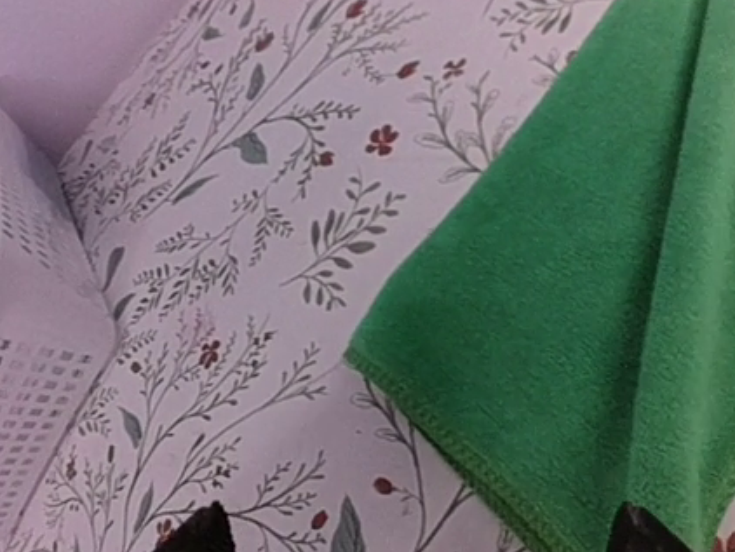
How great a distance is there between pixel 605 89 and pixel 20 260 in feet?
0.872

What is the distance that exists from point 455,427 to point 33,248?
0.781 ft

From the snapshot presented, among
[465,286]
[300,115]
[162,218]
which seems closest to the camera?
[465,286]

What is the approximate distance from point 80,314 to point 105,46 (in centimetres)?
30.6

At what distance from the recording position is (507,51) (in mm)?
236

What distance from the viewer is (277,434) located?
234mm

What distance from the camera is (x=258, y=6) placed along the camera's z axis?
383 millimetres

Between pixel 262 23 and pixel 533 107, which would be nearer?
pixel 533 107

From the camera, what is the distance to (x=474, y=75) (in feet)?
0.793

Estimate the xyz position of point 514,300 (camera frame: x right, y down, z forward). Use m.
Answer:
(0.047, 0.008, 0.185)

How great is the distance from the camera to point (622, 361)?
15.8cm

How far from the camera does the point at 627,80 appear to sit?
0.184 metres

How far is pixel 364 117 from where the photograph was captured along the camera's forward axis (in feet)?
0.893

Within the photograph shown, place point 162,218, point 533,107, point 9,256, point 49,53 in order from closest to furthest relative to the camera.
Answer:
point 533,107
point 9,256
point 162,218
point 49,53

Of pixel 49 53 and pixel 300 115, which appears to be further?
pixel 49 53

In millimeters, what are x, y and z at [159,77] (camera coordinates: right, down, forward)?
(-168, -155, 436)

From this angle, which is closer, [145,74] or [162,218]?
[162,218]

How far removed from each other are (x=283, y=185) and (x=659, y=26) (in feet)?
0.611

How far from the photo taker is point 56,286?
282 mm

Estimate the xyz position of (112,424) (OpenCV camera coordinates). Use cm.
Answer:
(-14.3, 8.3, 30.7)

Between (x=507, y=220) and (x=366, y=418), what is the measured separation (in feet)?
0.286

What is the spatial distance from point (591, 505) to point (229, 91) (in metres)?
0.313

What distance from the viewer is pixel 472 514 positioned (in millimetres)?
177
